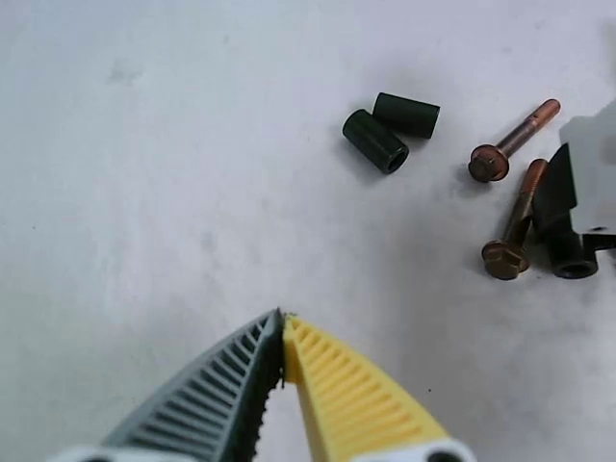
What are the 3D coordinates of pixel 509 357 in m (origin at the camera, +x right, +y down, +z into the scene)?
(0.082, 0.051, 0.179)

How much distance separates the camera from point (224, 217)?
0.703 feet

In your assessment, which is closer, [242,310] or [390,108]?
[242,310]

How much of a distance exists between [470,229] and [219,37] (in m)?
0.19

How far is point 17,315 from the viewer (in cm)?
19.4

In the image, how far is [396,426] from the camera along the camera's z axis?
0.276 ft

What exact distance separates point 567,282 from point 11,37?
0.35 metres

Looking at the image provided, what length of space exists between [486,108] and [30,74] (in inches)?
10.53

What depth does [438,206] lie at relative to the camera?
0.699 ft

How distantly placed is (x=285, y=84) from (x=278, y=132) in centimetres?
3.5

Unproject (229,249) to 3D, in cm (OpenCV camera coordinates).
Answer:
(-3.8, 0.8, 20.6)

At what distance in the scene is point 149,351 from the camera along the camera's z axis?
18.5 centimetres

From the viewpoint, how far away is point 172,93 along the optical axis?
0.827 ft

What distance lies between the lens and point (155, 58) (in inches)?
10.45

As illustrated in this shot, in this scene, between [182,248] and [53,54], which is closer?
[182,248]

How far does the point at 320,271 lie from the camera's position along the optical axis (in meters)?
0.20

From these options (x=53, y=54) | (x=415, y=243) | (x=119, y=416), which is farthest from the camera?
(x=53, y=54)

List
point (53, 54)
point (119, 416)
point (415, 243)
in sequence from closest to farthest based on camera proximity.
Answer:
point (119, 416), point (415, 243), point (53, 54)

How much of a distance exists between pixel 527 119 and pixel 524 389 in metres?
0.13

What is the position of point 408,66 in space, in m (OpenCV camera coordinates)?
(0.058, -0.097, 0.255)

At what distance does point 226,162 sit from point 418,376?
0.459ft

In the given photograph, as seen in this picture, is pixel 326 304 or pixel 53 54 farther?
pixel 53 54

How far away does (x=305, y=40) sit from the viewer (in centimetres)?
26.8
